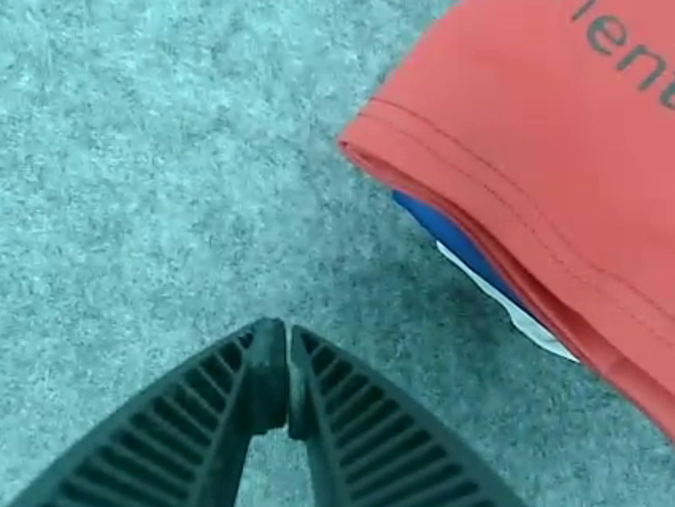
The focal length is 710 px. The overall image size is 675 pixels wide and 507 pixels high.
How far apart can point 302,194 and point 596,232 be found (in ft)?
0.278

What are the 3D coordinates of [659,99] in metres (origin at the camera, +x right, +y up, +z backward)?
(0.092, 0.044, -0.203)

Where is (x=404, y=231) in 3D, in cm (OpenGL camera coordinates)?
(2.1, 0.7, -22.1)

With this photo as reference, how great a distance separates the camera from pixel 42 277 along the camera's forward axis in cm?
19.5

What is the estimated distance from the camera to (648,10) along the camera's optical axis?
21.1 centimetres

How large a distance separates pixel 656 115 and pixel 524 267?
0.067m

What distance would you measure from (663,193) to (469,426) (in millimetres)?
84

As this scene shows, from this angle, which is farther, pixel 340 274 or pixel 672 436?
pixel 340 274

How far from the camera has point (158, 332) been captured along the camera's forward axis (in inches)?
7.77

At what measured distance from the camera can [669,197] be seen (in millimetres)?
190

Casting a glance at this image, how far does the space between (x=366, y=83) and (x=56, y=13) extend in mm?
97

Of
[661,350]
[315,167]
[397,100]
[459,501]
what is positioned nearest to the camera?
[459,501]

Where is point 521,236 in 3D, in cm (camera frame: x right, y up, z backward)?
(4.5, 0.4, -17.5)

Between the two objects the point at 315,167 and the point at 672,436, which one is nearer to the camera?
the point at 672,436

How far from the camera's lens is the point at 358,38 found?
0.233 metres

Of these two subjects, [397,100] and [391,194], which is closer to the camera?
[397,100]

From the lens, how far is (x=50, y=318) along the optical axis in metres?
0.192

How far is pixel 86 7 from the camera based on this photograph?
216 millimetres

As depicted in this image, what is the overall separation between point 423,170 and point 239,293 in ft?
0.210

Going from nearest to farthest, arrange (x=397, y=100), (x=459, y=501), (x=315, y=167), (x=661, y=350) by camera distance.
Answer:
1. (x=459, y=501)
2. (x=661, y=350)
3. (x=397, y=100)
4. (x=315, y=167)

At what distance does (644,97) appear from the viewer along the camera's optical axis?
0.666 ft

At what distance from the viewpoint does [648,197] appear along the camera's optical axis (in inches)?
7.44

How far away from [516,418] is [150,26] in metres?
0.162
